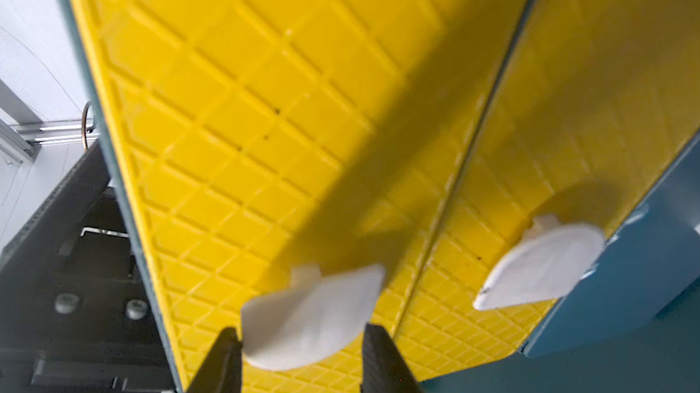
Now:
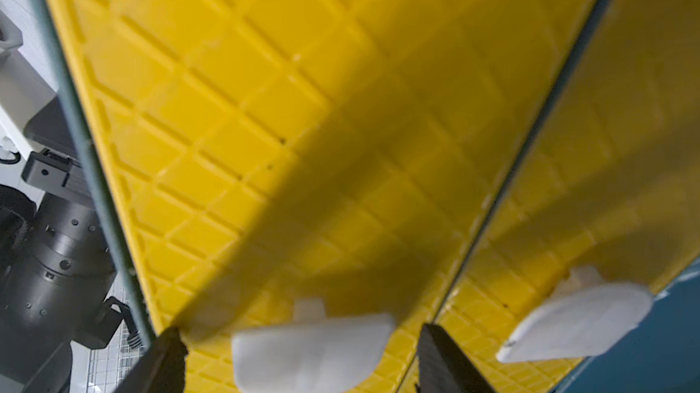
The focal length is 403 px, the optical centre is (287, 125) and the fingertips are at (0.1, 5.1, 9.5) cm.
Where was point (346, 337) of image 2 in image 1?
[343, 291]
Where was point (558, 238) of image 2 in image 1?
[521, 189]
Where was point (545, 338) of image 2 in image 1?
[514, 282]
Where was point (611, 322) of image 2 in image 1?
[571, 261]
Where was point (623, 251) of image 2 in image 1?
[577, 198]
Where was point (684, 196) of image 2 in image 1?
[624, 143]
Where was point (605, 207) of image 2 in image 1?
[559, 158]
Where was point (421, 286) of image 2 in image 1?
[405, 244]
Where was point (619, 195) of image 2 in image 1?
[569, 146]
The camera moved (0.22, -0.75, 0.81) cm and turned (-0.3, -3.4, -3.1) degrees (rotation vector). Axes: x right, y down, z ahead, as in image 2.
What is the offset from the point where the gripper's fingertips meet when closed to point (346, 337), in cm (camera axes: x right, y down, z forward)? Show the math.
Same point in image 1: (343, 291)
Lens distortion: small
Corrected for the turn = (343, 291) rotated by (0.3, 3.4, 3.1) degrees = (358, 294)
Disparity in y = 294 − 337 = -43 px
Pixels from centre = 294 − 125 = 169 px
Depth = (focal length × move down − pixels from centre × move ahead) ÷ disparity = (403 × (-0.75) − 169 × 0.81) ÷ (-43) = (-302.25 − 136.89) ÷ (-43) = -439.14 ÷ (-43) = 10.2 cm
Right of the camera ≈ 1.5 cm
Down from the camera ≈ 5.0 cm
Offset = (right, down, depth) − fingertips = (1.5, 5.0, 10.2) − (0.1, 5.1, 9.5) = (1.4, -0.1, 0.7) cm
Is that point where the fingertips would close? maybe
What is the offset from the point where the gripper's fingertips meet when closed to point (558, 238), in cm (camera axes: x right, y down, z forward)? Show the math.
Same point in image 1: (521, 189)
Lens distortion: small, but non-square pixels can throw off triangulation
Depth by eye ≈ 9.2 cm
Right of the camera ≈ 6.2 cm
Down from the camera ≈ 2.4 cm
Offset = (right, down, depth) − fingertips = (6.2, 2.4, 9.2) − (0.1, 5.1, 9.5) = (6.1, -2.7, -0.3) cm
Is that point where the fingertips would close? no
